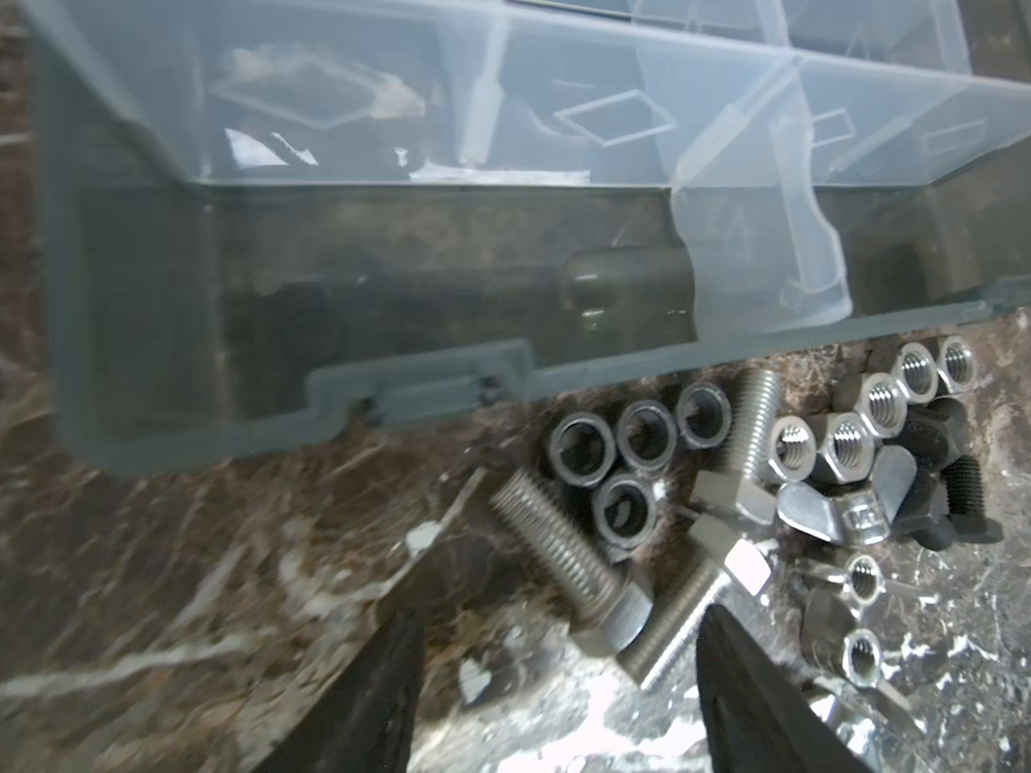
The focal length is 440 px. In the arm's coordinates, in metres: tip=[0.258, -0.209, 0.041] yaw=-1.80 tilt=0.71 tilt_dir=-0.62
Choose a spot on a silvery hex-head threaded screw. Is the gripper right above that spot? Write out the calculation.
Silvery hex-head threaded screw: pixel (607, 591)
Spot straight below the gripper: (516, 593)
Offset right in the image ≈ 0.022 m
Offset up in the image ≈ 0.002 m
Image right, in the arm's axes = (cos(yaw), sin(yaw)) = (cos(-1.80), sin(-1.80)) = (-0.227, -0.974)
Image up, in the arm's axes = (-sin(yaw), cos(yaw)) = (0.974, -0.227)
Move = offset right × image right + offset up × image up = 0.022 × (-0.227, -0.974) + 0.002 × (0.974, -0.227) = (-0.003, -0.022) m
New position = tip + move = (0.258, -0.209) + (-0.003, -0.022) = (0.255, -0.231) m
Length of the move = √((-0.003)² + (-0.022)²) = 0.022 m
Lined up (within 0.02 m)? 0.022 ≥ 0.02, so no
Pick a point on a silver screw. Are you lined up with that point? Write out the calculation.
Silver screw: pixel (758, 384)
Spot straight below the gripper: (516, 593)
Offset right in the image ≈ 0.080 m
Offset up in the image ≈ 0.060 m
Image right, in the arm's axes = (cos(yaw), sin(yaw)) = (cos(-1.80), sin(-1.80)) = (-0.227, -0.974)
Image up, in the arm's axes = (-sin(yaw), cos(yaw)) = (0.974, -0.227)
Move = offset right × image right + offset up × image up = 0.080 × (-0.227, -0.974) + 0.060 × (0.974, -0.227) = (0.040, -0.092) m
New position = tip + move = (0.258, -0.209) + (0.040, -0.092) = (0.298, -0.301) m
Length of the move = √(0.040² + (-0.092)²) = 0.100 m
Lined up (within 0.02 m)? 0.100 ≥ 0.02, so no
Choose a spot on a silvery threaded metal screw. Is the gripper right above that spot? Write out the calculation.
Silvery threaded metal screw: pixel (526, 505)
Spot straight below the gripper: (516, 593)
Offset right in the image ≈ -0.001 m
Offset up in the image ≈ 0.025 m
Image right, in the arm's axes = (cos(yaw), sin(yaw)) = (cos(-1.80), sin(-1.80)) = (-0.227, -0.974)
Image up, in the arm's axes = (-sin(yaw), cos(yaw)) = (0.974, -0.227)
Move = offset right × image right + offset up × image up = -0.001 × (-0.227, -0.974) + 0.025 × (0.974, -0.227) = (0.025, -0.005) m
New position = tip + move = (0.258, -0.209) + (0.025, -0.005) = (0.283, -0.214) m
Length of the move = √(0.025² + (-0.005)²) = 0.025 m
Lined up (within 0.02 m)? 0.025 ≥ 0.02, so no
